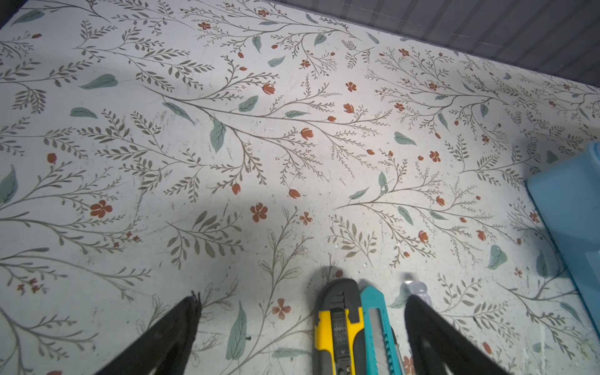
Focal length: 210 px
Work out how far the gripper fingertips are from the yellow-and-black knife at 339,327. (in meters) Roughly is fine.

approximately 0.09 m

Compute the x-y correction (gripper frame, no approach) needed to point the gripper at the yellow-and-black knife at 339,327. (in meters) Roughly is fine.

right by 0.03 m; down by 0.07 m

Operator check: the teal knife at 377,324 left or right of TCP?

right

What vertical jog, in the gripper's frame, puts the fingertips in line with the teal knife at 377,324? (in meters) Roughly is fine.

down by 0.09 m

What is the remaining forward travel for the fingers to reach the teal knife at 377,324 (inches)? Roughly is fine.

approximately 2 in

